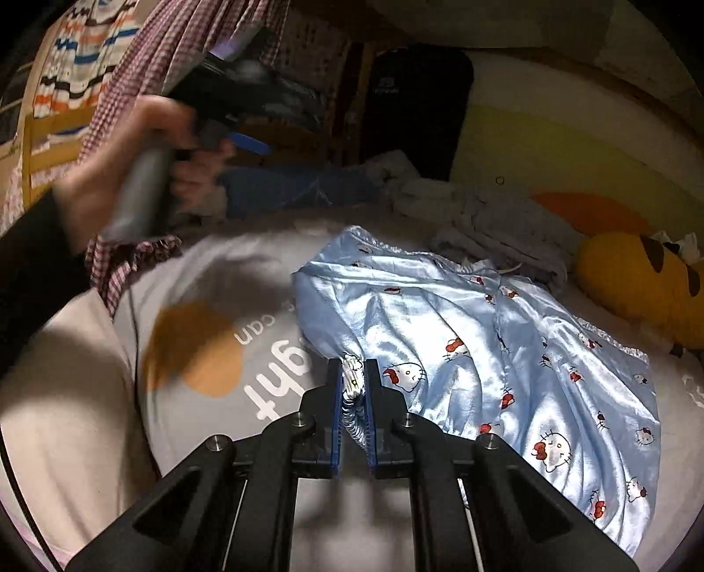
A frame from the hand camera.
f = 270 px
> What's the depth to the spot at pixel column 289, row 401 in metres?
0.177
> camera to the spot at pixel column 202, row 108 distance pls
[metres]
0.126
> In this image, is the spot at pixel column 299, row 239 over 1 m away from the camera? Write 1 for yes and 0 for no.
0
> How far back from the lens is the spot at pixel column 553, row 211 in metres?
0.753
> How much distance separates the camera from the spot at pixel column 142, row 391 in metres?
0.154
